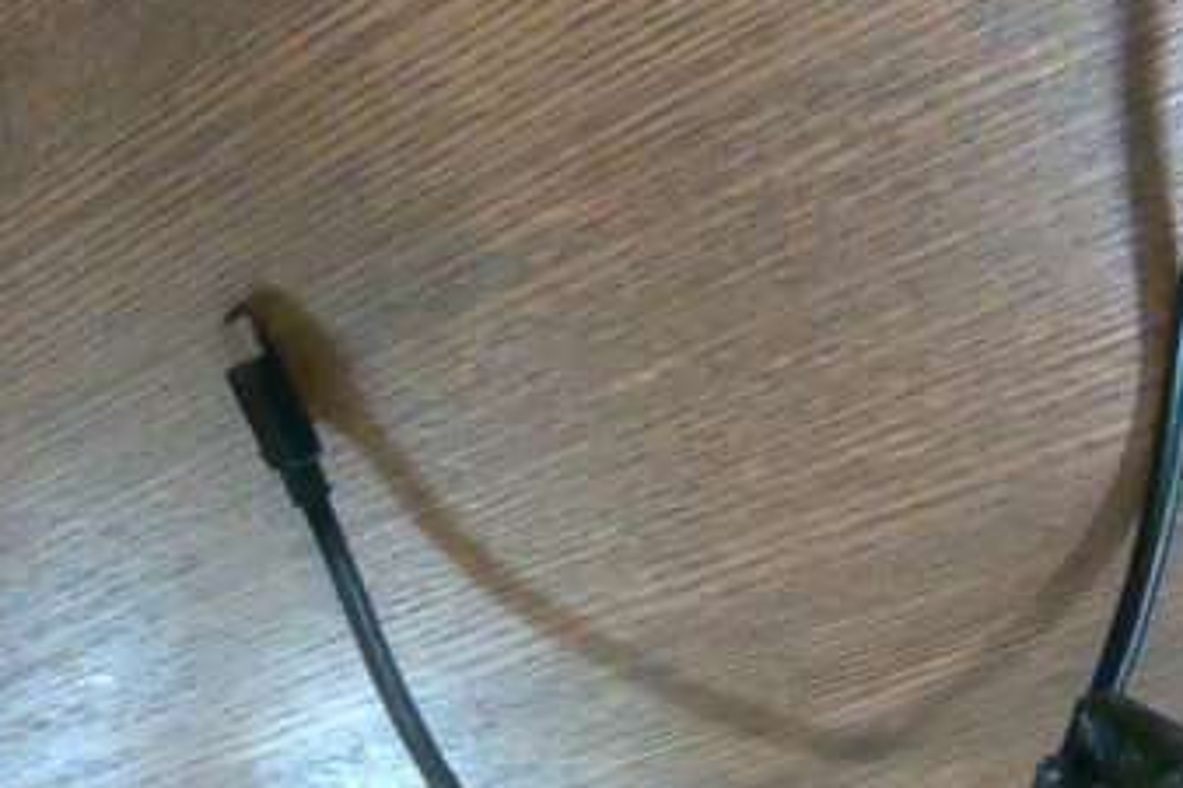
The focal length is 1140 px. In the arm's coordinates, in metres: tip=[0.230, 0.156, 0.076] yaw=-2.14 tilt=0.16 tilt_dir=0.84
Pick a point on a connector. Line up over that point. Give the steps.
Connector: at (271, 401)
Where the gripper would land: (614, 330)
Gap right in the picture ≈ -0.054 m
Gap up in the picture ≈ -0.013 m
Picture right, in the arm's axes = (cos(yaw), sin(yaw)) = (cos(-2.14), sin(-2.14)) = (-0.539, -0.842)
Picture up, in the arm's axes = (-sin(yaw), cos(yaw)) = (0.842, -0.539)
Move = gap right × picture right + gap up × picture up = -0.054 × (-0.539, -0.842) + (-0.013) × (0.842, -0.539) = (0.018, 0.052) m
Target = tip + move = (0.230, 0.156) + (0.018, 0.052) = (0.248, 0.208) m
Length of the move = √(0.018² + 0.052²) = 0.055 m
Lined up already (within 0.02 m)? 0.055 ≥ 0.02, so no
